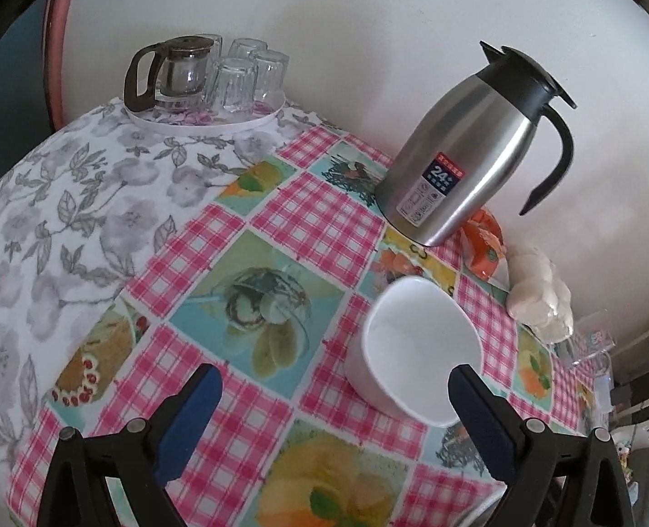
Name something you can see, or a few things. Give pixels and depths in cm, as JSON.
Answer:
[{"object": "white squarish bowl", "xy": [419, 355], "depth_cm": 24.6}]

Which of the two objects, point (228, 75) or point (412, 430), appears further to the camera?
point (228, 75)

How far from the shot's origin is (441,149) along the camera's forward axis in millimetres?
263

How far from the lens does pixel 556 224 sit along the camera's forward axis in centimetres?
41.3

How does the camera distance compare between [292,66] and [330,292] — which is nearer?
[330,292]

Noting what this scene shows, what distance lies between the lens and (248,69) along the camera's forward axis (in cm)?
29.8

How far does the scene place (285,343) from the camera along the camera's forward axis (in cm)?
21.7

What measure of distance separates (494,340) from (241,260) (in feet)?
1.034

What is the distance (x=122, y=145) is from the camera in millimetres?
271

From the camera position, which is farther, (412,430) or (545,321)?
(545,321)

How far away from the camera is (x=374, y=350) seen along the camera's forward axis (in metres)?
0.240

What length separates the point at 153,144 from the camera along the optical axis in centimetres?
28.9

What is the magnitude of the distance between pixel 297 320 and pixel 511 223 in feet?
1.571

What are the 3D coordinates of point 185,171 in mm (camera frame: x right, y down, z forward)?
(-159, -108, 281)

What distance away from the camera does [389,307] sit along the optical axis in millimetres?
228

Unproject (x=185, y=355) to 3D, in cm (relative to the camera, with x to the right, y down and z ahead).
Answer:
(-10.5, 6.7, 18.3)

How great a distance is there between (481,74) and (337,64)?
0.275 m

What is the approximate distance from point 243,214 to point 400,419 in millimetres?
246
